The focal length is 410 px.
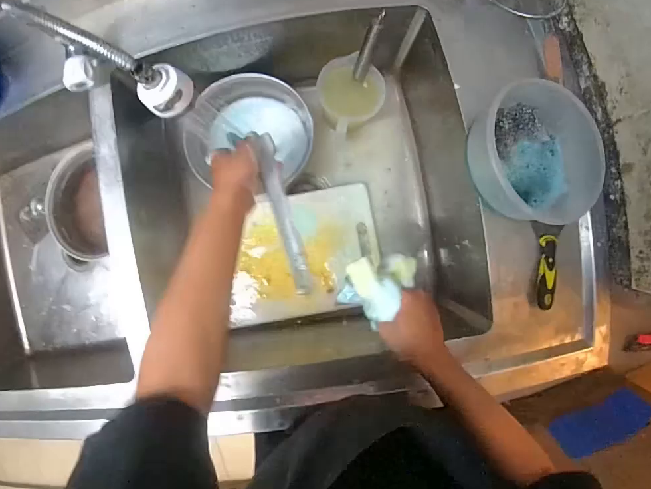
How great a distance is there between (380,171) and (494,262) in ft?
1.219

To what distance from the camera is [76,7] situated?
502mm

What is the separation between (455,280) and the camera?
83.9cm

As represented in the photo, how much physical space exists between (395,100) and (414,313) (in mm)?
533

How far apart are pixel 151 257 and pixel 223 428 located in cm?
29.9

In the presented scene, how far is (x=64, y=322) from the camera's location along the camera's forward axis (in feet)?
2.767

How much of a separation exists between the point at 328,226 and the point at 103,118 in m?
0.484

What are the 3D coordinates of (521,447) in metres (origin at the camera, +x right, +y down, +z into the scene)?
(0.219, 0.200, 0.359)

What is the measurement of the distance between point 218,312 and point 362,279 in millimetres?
177

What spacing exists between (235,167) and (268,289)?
43.2 cm

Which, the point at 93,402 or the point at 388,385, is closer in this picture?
the point at 388,385

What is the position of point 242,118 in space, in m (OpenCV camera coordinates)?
(-0.159, -0.258, 0.788)

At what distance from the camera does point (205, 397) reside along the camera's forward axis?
0.328 metres

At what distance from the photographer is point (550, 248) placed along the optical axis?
0.543 m

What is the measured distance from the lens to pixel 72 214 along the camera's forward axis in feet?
2.569

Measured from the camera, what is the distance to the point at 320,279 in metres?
0.850

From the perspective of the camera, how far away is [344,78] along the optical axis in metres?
0.689

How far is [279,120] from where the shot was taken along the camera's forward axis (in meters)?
0.787

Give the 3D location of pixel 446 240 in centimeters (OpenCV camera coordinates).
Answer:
(25.4, -1.3, 83.6)
